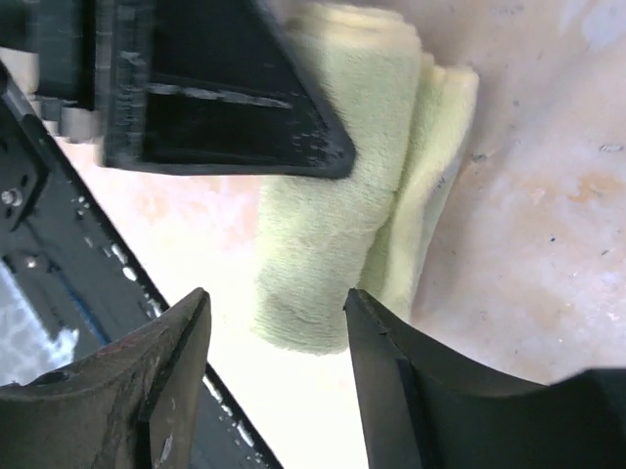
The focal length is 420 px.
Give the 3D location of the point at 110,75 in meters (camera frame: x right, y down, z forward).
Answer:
(-0.051, -0.040, 0.104)

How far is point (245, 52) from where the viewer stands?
0.125m

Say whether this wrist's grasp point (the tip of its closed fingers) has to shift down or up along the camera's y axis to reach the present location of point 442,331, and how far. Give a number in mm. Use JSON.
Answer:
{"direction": "down", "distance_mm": 21}

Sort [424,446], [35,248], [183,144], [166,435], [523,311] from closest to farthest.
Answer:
[424,446] < [166,435] < [183,144] < [523,311] < [35,248]

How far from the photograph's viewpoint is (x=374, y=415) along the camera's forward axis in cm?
10.7

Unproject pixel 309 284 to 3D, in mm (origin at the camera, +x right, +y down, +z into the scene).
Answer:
(-1, 19, 162)

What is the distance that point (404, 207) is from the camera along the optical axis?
0.162 metres

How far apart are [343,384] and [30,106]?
11.34 inches

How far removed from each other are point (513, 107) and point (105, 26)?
0.139 m

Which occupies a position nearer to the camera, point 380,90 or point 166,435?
point 166,435

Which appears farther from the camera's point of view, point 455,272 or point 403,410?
point 455,272

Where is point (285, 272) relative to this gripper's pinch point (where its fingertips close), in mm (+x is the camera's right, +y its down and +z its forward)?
(0, -7, 14)

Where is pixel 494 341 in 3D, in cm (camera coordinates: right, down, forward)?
(7.5, 4.4, 17.7)

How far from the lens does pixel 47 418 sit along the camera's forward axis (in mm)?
45

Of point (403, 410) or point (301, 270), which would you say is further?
point (301, 270)

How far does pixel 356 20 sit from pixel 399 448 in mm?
123

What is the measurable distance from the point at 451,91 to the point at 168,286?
0.194m

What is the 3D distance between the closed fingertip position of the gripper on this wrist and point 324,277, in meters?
0.020

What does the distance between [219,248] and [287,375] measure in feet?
0.259

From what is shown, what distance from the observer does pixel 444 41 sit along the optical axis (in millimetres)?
168

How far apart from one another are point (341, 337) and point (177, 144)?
9.6cm

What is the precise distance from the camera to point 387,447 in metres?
0.094

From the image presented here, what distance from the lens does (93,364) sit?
0.079 meters

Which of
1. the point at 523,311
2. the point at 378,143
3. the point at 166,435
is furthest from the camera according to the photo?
the point at 523,311

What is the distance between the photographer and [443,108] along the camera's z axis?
0.153m

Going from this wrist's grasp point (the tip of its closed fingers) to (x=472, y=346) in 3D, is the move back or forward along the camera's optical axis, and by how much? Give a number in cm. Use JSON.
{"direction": "forward", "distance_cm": 3.3}

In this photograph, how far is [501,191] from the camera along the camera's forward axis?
0.168 meters
